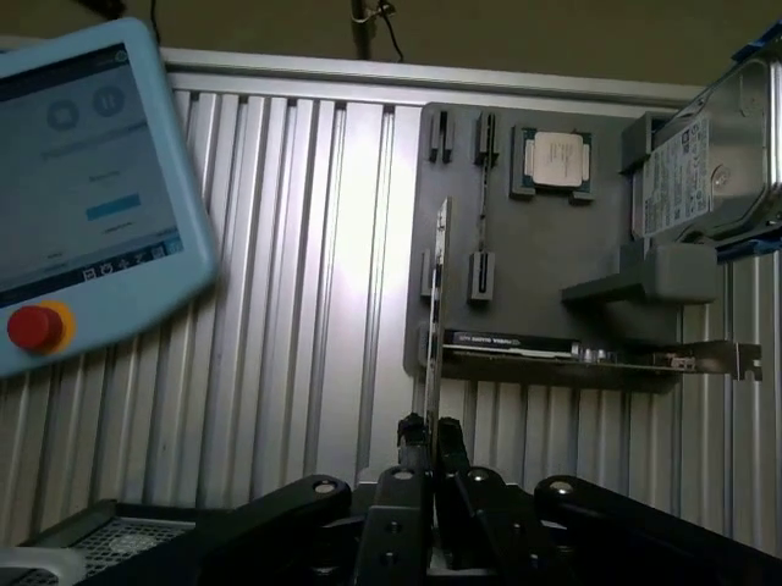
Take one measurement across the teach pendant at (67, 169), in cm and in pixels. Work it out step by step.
True size ≈ 23.0 cm
Opposite edges: (31, 45), (117, 340)
Size in the image = √((117 − 31)² + (340 − 45)²) = 307 px
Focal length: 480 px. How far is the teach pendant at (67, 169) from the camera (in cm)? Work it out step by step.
Distance = focal length × true size ÷ size in the image = 480 × 23.0 ÷ 307 = 36.0 cm
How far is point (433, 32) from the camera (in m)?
1.305
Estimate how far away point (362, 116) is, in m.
0.387
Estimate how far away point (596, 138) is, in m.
0.371
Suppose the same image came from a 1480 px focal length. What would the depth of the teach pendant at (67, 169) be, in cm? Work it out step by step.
Distance = focal length × true size ÷ size in the image = 1480 × 23.0 ÷ 307 = 110.9 cm
